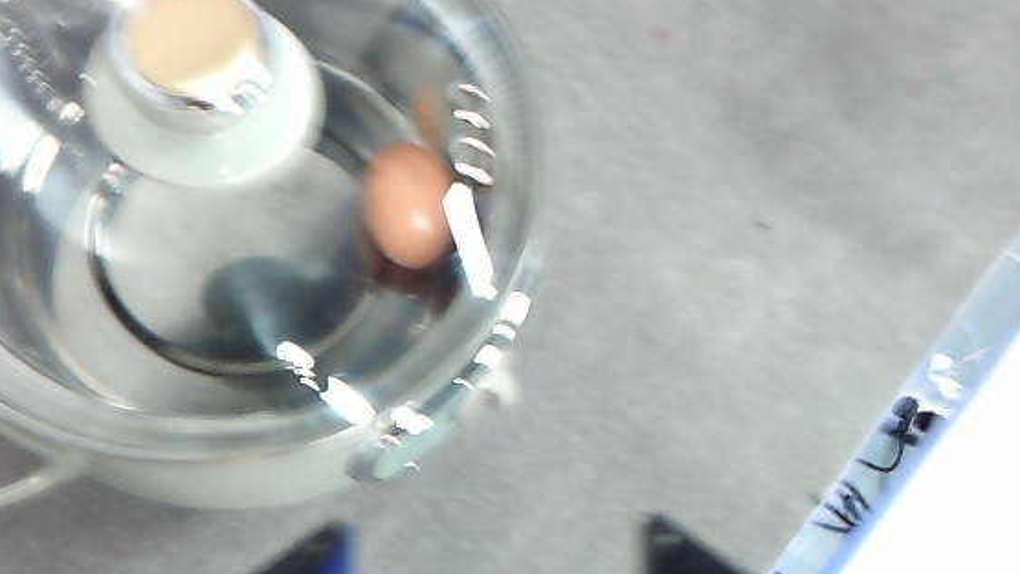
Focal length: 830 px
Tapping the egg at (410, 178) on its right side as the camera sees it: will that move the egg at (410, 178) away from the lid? no
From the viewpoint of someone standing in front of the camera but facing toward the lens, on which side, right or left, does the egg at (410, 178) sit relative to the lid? left
